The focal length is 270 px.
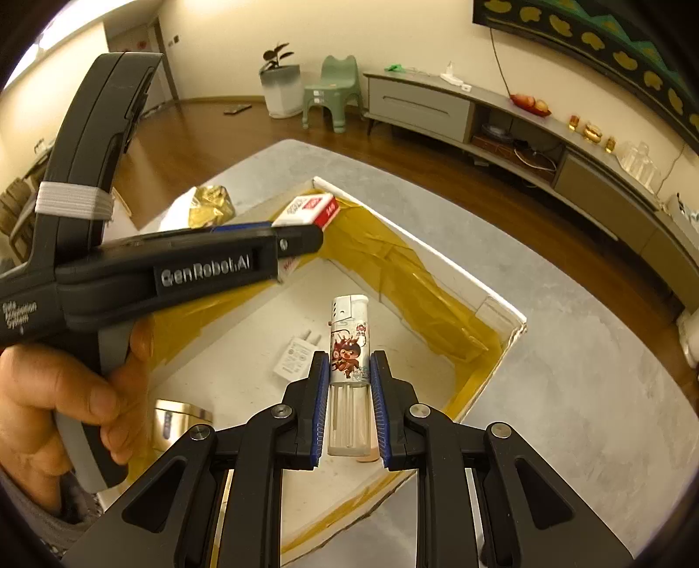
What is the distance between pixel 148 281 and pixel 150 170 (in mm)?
2520

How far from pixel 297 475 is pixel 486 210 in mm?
1242

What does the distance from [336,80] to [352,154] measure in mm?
648

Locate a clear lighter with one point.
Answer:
(348, 350)

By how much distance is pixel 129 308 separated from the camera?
0.195 ft

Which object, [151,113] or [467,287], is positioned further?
[151,113]

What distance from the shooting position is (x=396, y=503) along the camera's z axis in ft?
0.589

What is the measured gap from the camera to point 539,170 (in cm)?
95.1

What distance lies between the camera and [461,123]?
104.3 cm

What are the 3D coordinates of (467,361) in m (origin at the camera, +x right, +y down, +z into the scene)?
(0.108, 0.064, 0.216)

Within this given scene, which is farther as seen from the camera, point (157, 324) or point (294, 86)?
point (294, 86)

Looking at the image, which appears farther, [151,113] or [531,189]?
[151,113]

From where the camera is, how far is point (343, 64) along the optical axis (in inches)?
52.62

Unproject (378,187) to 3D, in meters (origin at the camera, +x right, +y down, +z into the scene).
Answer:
(0.054, -0.171, 0.430)

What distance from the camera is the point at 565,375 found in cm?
22.7

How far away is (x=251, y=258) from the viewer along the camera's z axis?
93 mm

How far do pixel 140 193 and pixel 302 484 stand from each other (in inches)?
85.20

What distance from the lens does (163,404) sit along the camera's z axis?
0.625 feet
